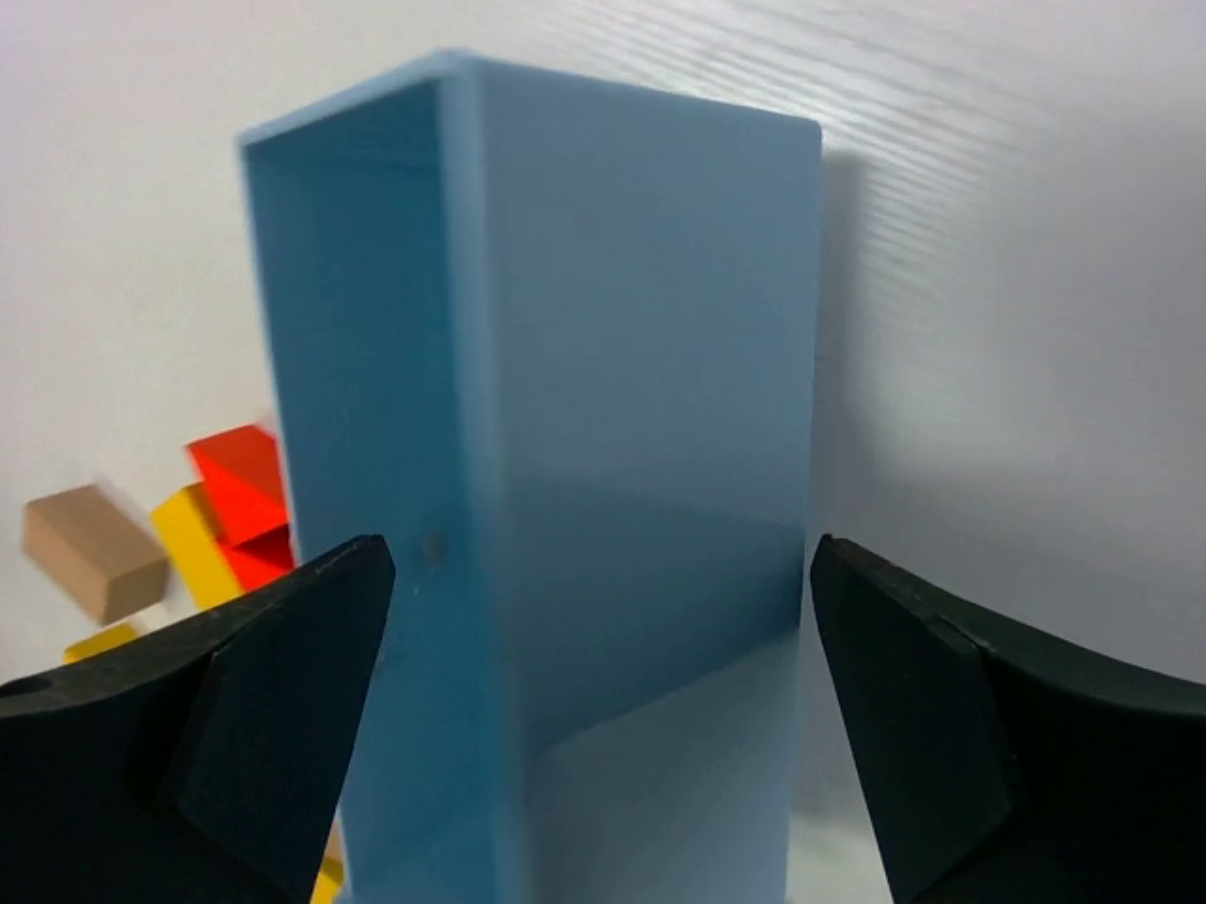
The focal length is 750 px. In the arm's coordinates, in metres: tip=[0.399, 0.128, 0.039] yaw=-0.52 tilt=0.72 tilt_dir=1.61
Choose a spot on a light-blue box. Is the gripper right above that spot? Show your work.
Light-blue box: pixel (537, 281)
Where the gripper would land: (659, 500)
Offset right in the image ≈ 0.014 m (measured in the arm's xy plane; from this camera angle, the point appears left of the landing spot)
Offset up in the image ≈ 0.054 m
Image right, in the arm's axes = (cos(yaw), sin(yaw)) = (cos(-0.52), sin(-0.52)) = (0.868, -0.497)
Image up, in the arm's axes = (-sin(yaw), cos(yaw)) = (0.497, 0.868)
Move = offset right × image right + offset up × image up = 0.014 × (0.868, -0.497) + 0.054 × (0.497, 0.868) = (0.039, 0.040) m
New position = tip + move = (0.399, 0.128) + (0.039, 0.040) = (0.438, 0.168) m
Distance to move = √(0.039² + 0.040²) = 0.056 m
Lined up (within 0.02 m)? 0.056 ≥ 0.02, so no
